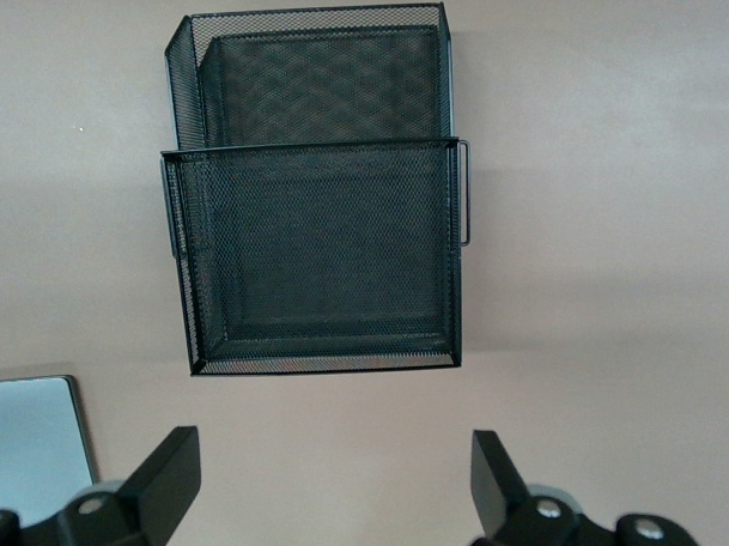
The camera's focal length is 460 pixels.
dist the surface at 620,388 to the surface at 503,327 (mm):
171
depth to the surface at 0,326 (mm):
580
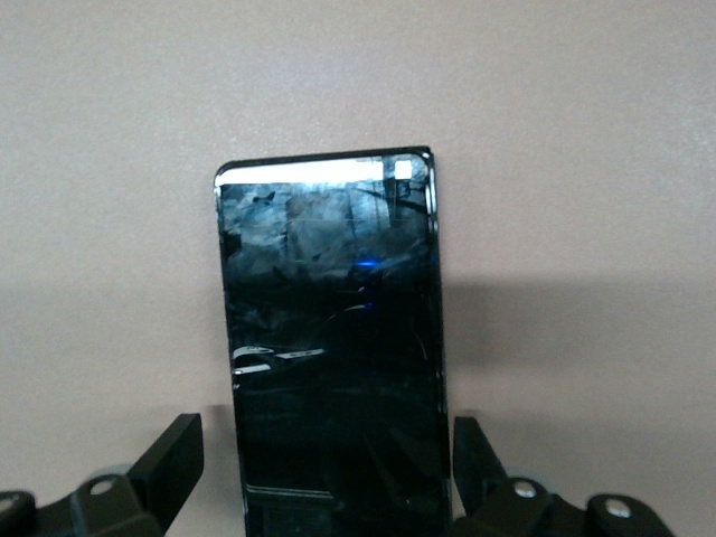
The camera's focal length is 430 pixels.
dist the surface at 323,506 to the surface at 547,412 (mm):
85
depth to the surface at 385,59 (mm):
144
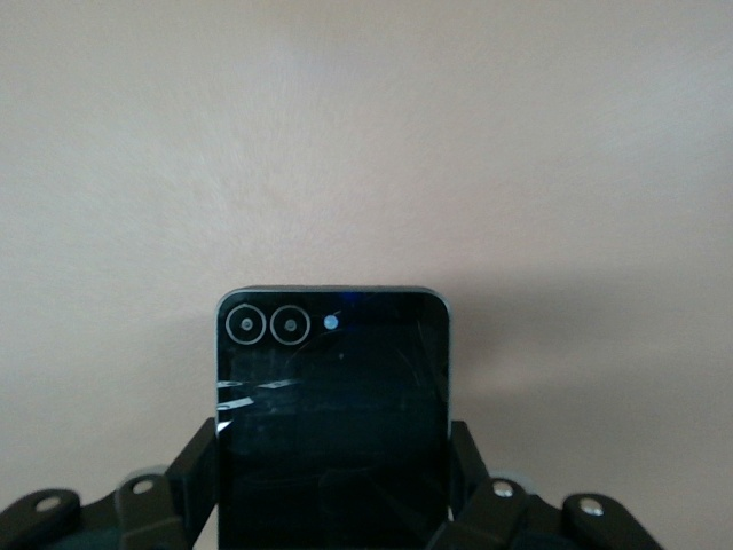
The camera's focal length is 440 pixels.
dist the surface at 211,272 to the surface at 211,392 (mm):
55
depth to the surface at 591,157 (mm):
200
